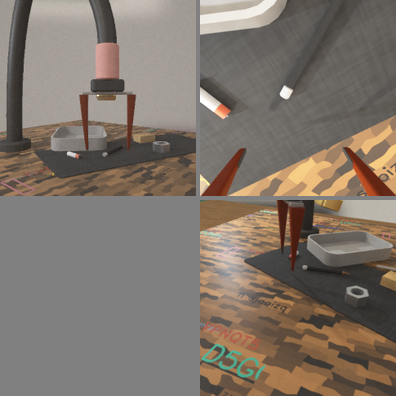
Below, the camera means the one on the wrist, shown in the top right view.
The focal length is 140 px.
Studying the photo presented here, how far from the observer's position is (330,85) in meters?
0.141

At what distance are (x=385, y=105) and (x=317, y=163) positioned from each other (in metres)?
0.096

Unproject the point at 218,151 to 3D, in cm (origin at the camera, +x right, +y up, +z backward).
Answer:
(-9.0, -6.0, -15.7)

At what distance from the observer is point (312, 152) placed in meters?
0.163

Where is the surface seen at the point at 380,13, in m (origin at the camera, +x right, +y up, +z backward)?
(0.068, 0.070, -0.125)

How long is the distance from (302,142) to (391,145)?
9.9cm

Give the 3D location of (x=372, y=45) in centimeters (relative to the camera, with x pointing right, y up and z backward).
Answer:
(6.5, 4.6, -13.3)

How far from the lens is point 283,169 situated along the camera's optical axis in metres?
0.171

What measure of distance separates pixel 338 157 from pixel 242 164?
0.364ft

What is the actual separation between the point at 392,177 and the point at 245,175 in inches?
6.92

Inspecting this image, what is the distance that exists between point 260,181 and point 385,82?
6.96 inches

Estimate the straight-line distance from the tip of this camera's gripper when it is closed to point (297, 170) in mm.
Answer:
61

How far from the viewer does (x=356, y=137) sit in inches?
6.39

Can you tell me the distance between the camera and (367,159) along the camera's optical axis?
6.77 inches

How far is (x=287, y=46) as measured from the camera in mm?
129

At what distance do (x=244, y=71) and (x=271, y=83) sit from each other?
0.027m

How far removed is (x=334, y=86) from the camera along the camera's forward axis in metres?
0.142

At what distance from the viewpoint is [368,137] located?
16.3 cm

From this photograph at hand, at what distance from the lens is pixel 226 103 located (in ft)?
0.462
